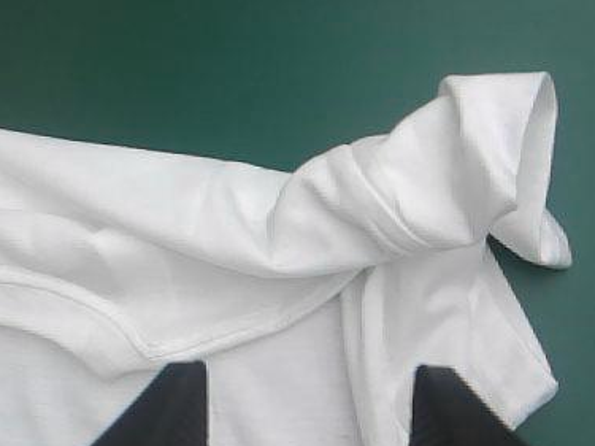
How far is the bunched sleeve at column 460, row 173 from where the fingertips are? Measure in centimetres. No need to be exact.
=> approximately 17cm
